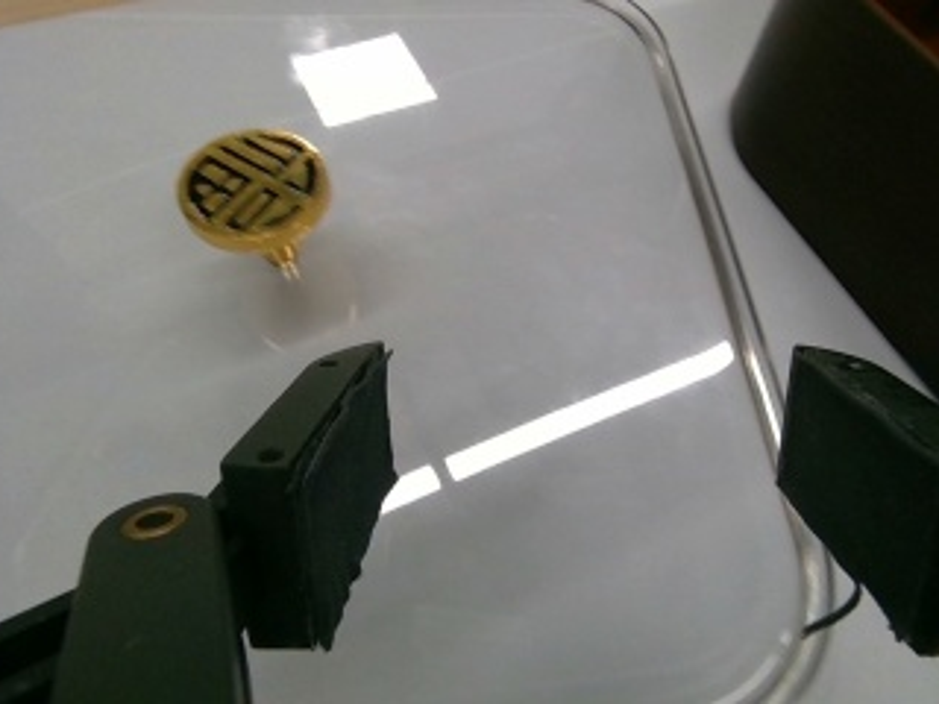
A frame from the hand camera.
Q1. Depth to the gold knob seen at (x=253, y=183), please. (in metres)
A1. Around 0.145 metres

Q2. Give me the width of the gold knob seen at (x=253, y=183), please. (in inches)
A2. Around 1.3 inches

